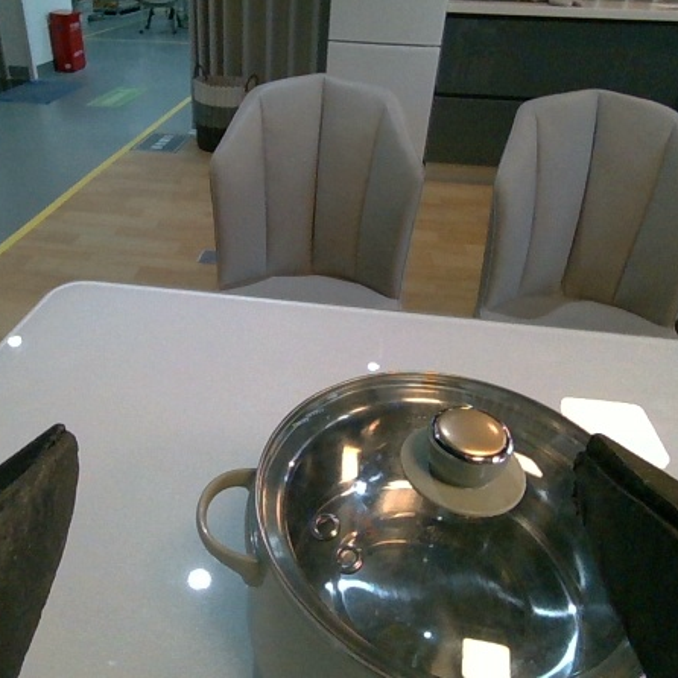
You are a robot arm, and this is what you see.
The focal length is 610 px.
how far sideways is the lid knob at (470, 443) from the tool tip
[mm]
It's 99 millimeters right.
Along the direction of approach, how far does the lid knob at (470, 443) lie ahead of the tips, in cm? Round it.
17 centimeters forward.
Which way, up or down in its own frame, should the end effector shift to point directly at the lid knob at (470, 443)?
The gripper should go down.
